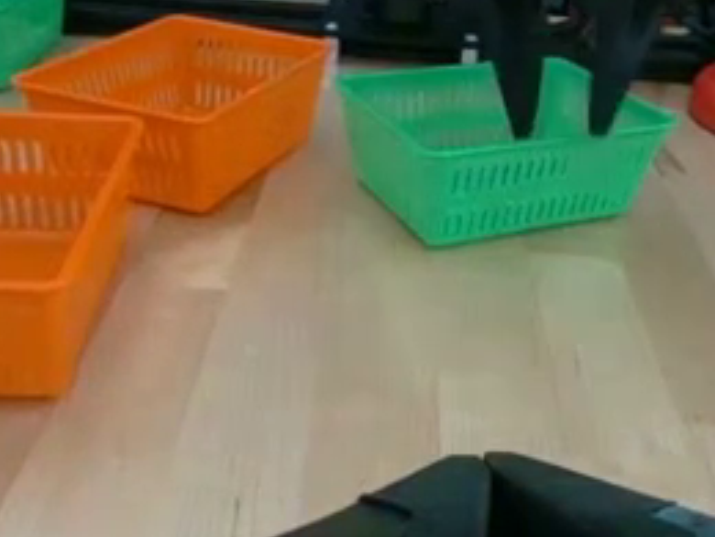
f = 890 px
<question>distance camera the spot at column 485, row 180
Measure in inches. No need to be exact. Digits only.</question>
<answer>18</answer>
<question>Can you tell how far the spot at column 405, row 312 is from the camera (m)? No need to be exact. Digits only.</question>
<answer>0.43</answer>
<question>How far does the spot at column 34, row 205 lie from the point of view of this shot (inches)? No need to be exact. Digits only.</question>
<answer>19</answer>
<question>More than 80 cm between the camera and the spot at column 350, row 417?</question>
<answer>No.</answer>
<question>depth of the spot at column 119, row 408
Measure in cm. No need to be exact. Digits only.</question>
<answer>37</answer>
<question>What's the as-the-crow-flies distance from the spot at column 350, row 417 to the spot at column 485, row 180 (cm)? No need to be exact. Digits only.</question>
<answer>16</answer>
